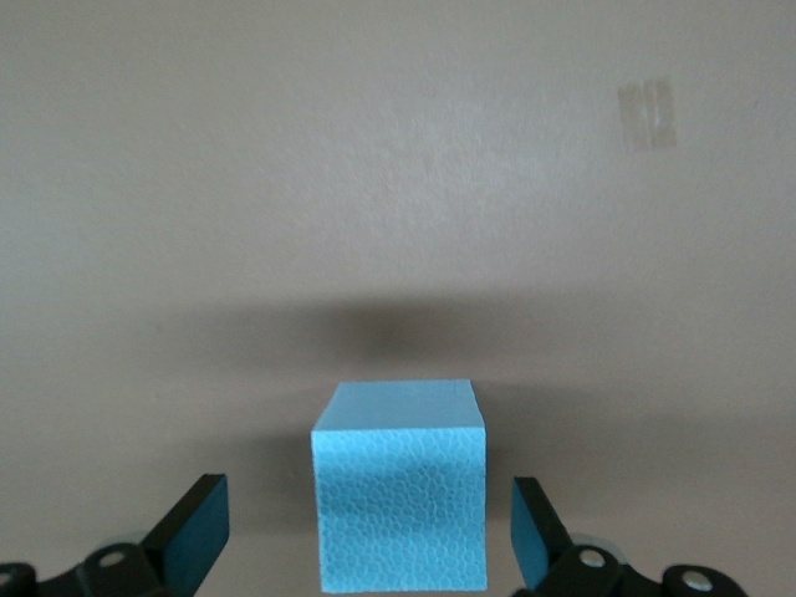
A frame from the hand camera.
- Is the pointing axis of your fingers within 1.2 inches of the blue block located at <399, 447>?
- yes
- Please report the distance between the lens and the blue block located at <399, 447>.
- The camera is 6.5 inches from the blue block located at <399, 447>.
